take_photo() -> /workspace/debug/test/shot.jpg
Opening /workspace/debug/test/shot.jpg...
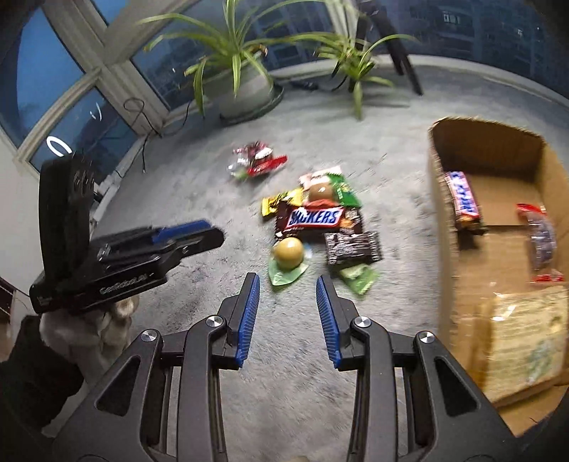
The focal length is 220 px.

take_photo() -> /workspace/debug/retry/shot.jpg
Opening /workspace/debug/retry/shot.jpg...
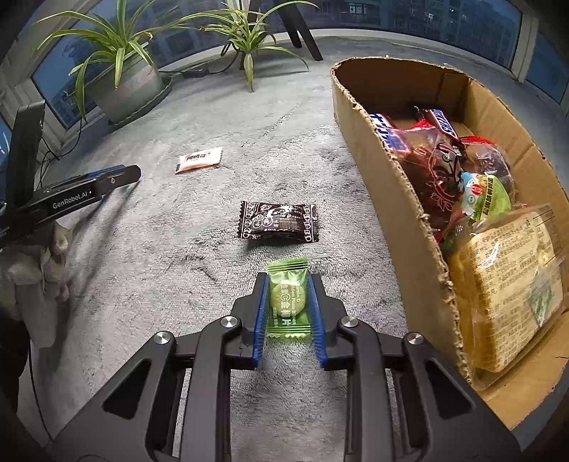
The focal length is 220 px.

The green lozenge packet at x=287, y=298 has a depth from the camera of 0.122 m.
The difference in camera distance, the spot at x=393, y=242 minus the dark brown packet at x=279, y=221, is -0.028 m.
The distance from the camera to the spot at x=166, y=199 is 0.179 m.
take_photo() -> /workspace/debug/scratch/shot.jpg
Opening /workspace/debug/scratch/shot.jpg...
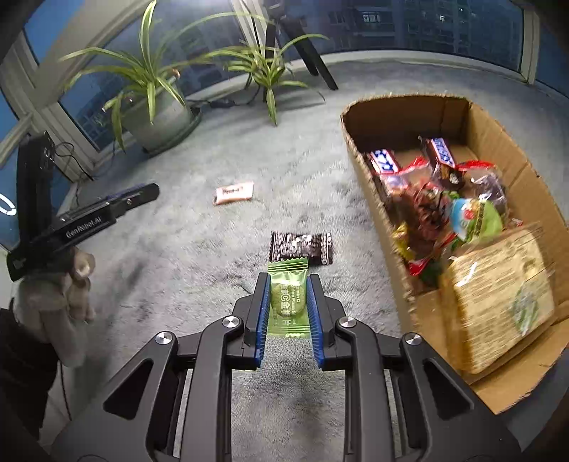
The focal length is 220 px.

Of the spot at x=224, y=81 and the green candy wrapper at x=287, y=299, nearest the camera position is the green candy wrapper at x=287, y=299.
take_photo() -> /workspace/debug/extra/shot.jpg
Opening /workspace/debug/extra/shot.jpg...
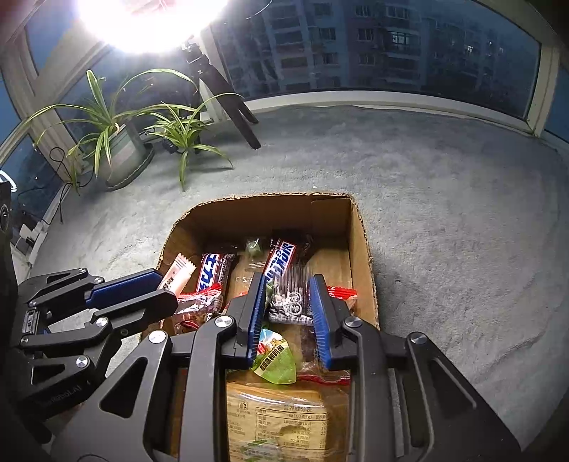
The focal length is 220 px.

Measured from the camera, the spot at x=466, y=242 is 0.189 m away.
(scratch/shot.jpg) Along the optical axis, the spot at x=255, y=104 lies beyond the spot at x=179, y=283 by 0.159 m.
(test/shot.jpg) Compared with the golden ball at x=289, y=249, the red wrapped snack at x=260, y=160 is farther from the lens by 0.070 m.
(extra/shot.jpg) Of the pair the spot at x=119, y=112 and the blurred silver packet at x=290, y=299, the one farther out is the spot at x=119, y=112.
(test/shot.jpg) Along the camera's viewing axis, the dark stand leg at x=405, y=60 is 0.237 m out.
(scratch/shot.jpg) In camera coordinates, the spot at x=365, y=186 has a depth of 0.160 m.
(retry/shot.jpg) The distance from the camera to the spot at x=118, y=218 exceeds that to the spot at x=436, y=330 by 0.116 m.
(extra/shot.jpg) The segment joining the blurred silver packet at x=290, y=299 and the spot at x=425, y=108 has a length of 0.476 m.
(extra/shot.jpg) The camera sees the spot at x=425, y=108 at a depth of 0.357 m.
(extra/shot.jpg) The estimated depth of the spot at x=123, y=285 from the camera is 0.109 m.
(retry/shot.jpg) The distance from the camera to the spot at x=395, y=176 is 0.083 m.
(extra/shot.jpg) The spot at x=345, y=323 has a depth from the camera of 0.078 m.
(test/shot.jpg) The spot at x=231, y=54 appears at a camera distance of 0.297 m.
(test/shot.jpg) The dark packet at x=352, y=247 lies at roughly 0.182 m from the camera.
